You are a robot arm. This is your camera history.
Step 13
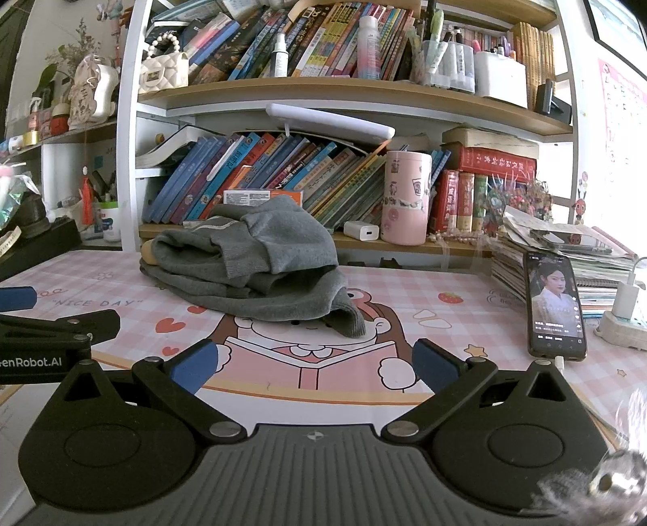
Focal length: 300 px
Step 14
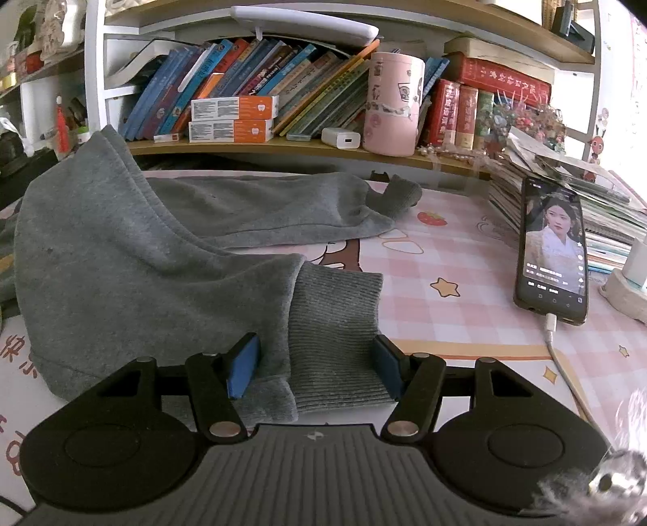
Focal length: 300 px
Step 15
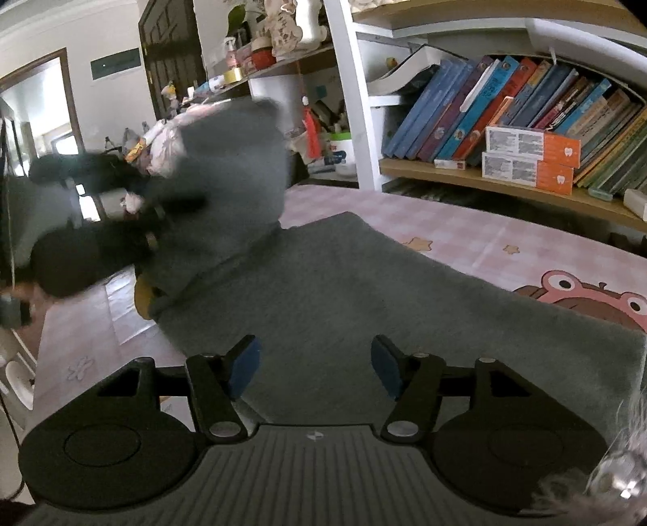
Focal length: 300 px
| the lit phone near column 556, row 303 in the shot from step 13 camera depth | 261mm. |
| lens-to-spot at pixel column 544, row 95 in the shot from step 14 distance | 380mm. |
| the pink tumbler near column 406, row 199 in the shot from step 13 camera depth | 483mm. |
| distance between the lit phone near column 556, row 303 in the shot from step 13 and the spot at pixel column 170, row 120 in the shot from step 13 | 859mm. |
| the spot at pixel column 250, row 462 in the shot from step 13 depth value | 46mm. |
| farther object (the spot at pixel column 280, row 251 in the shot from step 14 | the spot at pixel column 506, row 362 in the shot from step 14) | The spot at pixel column 280, row 251 in the shot from step 14. |
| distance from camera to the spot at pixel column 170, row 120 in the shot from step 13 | 646mm. |
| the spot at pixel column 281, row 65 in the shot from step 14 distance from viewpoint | 429mm. |
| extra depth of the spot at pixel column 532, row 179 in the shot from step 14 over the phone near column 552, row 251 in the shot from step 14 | 47mm. |
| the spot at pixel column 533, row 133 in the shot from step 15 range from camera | 295mm. |
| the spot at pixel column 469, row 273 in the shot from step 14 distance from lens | 245mm. |
